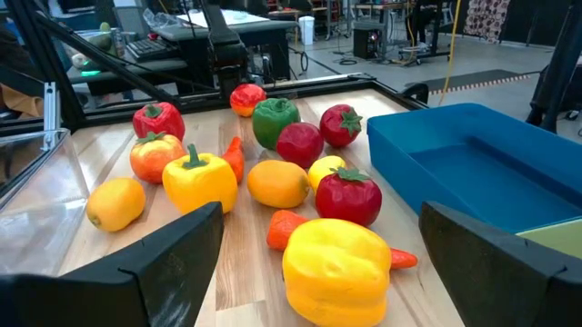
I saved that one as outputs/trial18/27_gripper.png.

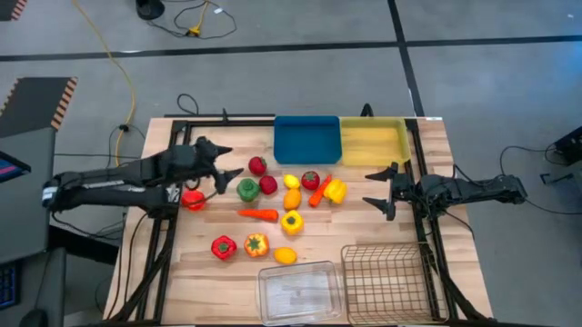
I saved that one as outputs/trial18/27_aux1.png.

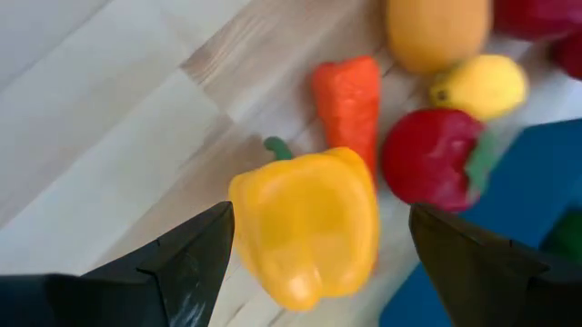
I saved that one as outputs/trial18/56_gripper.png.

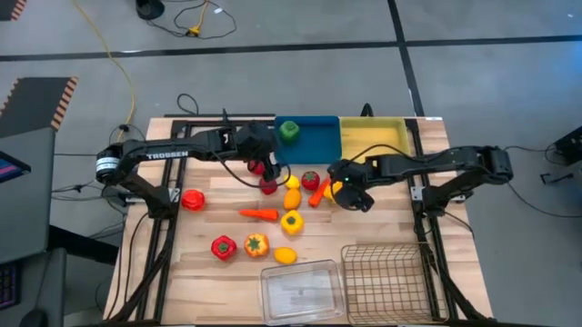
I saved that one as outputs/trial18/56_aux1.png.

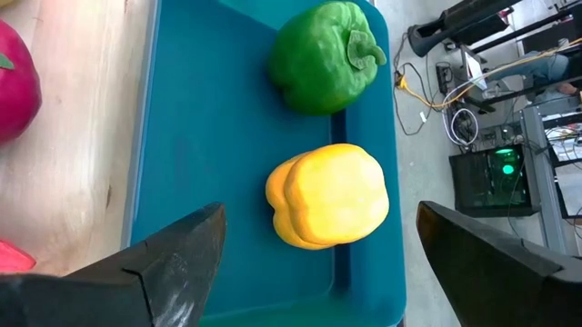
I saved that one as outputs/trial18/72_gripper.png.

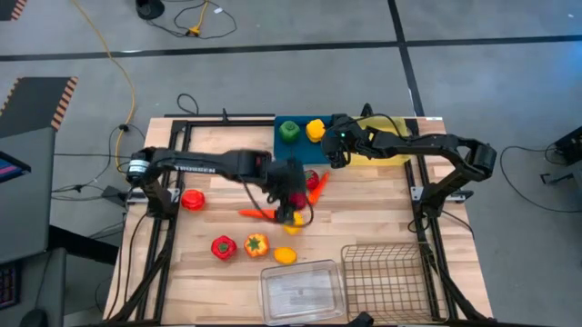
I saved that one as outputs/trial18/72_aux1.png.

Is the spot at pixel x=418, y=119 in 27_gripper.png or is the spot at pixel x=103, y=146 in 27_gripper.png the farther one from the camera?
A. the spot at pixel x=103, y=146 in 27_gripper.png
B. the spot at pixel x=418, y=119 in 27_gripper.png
A.
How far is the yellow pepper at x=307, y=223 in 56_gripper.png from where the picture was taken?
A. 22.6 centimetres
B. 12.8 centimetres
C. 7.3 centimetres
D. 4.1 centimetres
B.
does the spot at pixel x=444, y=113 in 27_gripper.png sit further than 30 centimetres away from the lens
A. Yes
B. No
A.
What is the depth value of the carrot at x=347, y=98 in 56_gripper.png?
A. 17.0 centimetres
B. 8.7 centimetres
A.
